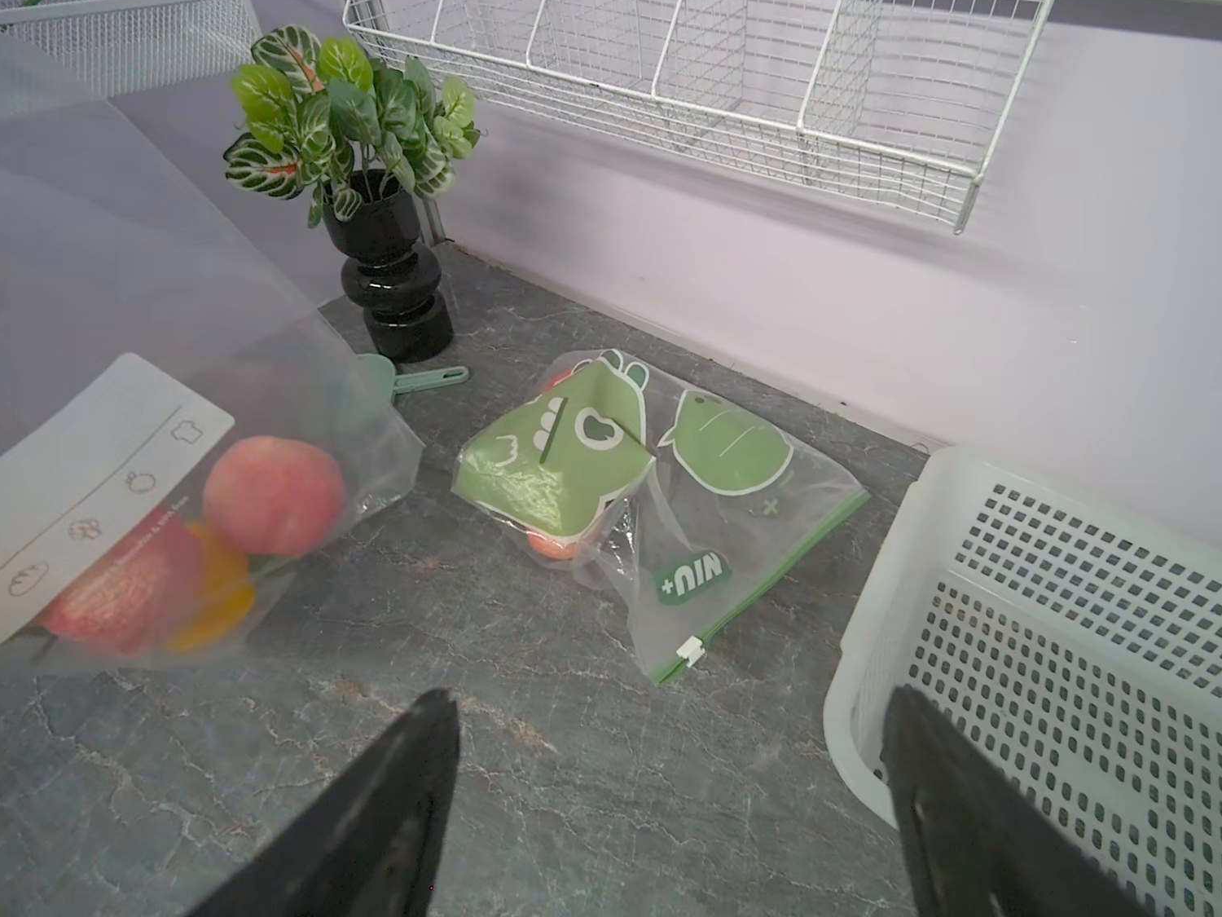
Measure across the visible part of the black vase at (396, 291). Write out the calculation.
True size ≈ 17.6 cm
Edge pixels: (362, 205), (423, 358)
Size in the image = √((423 − 362)² + (358 − 205)²) = 165 px
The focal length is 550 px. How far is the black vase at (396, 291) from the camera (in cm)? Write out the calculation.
Depth = focal length × true size / size in the image = 550 × 17.6 / 165 = 58.7 cm
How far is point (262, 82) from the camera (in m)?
0.416
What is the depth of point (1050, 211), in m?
0.424
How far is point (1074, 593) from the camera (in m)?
0.417
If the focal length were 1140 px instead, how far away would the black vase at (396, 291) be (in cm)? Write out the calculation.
Depth = focal length × true size / size in the image = 1140 × 17.6 / 165 = 121.6 cm
